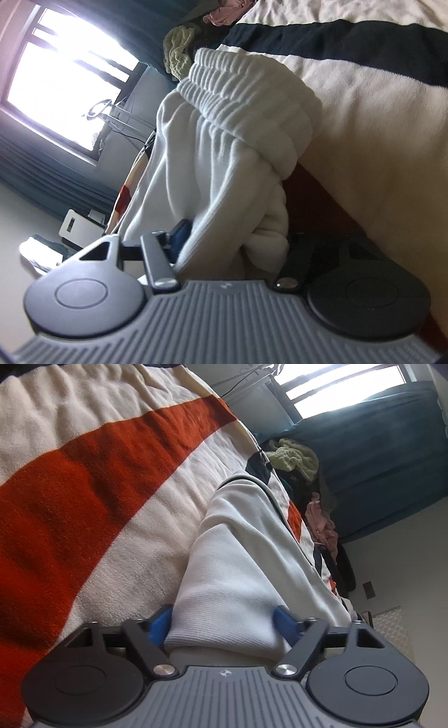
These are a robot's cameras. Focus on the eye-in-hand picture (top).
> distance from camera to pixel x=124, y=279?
5.5 cm.
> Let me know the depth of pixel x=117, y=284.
5.1 cm.
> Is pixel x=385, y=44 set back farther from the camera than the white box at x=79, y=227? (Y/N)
N.
